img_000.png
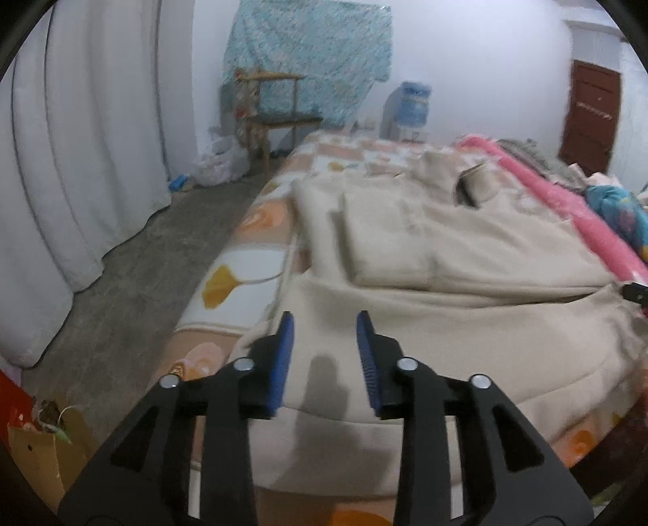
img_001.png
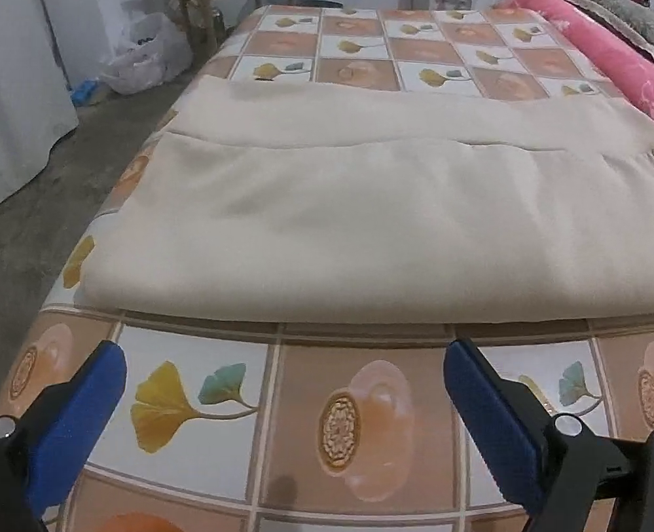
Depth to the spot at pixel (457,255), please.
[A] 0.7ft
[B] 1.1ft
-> A
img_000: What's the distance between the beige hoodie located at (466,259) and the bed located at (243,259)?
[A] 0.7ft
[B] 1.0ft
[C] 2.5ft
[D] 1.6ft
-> A
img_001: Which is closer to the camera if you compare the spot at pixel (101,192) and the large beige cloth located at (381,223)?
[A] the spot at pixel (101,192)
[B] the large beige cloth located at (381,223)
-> B
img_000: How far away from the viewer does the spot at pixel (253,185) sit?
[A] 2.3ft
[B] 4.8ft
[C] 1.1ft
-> B
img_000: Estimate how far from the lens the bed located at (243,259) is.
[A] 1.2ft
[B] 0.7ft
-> B
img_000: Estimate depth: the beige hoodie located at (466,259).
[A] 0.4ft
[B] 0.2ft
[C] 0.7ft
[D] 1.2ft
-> C
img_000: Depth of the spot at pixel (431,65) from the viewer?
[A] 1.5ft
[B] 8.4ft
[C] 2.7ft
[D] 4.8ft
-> D
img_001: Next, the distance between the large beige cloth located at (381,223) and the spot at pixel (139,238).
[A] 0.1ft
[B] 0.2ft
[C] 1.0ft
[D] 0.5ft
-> D
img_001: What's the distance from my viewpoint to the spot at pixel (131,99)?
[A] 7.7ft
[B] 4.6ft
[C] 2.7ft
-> B
